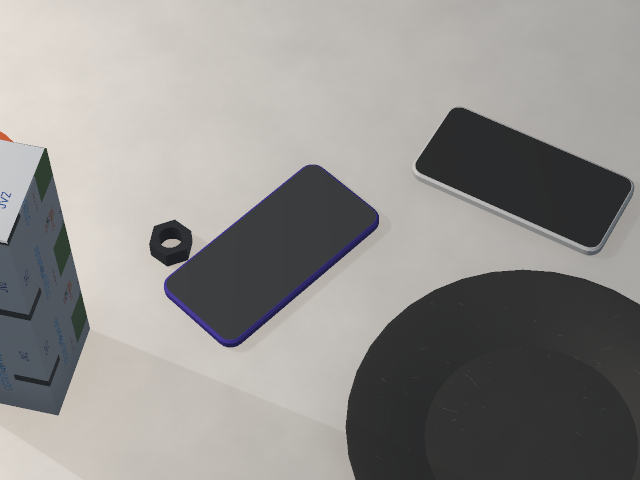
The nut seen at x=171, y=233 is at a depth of forty-six inches.
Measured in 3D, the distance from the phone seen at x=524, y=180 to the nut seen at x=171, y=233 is ten inches.
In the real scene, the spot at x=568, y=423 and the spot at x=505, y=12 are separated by fourteen inches, point to point.
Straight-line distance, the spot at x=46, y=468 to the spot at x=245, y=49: fourteen inches.
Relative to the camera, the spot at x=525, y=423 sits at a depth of forty-three inches.
